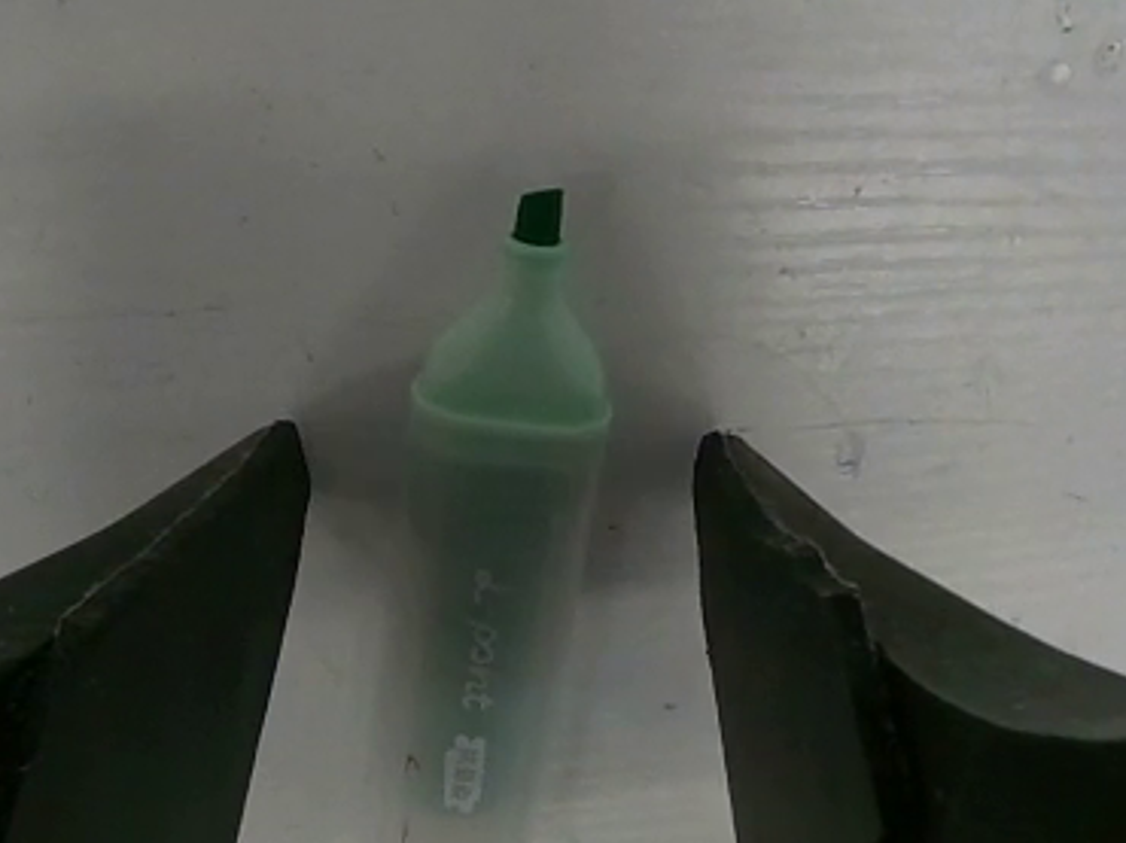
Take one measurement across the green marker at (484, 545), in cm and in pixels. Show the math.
Actual size: about 2.1 cm
Edge pixels: (413, 540), (583, 553)
Size in pixels = sqrt((583 - 413)^2 + (553 - 540)^2) = 170 px
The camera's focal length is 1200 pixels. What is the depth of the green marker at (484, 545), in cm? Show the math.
Depth = focal length * actual size / size in pixels = 1200 * 2.1 / 170 = 14.8 cm
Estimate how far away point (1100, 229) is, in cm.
14.2
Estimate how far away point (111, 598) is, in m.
0.09
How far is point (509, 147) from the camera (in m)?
0.14
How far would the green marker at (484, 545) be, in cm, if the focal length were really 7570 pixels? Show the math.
Depth = focal length * actual size / size in pixels = 7570 * 2.1 / 170 = 93.5 cm
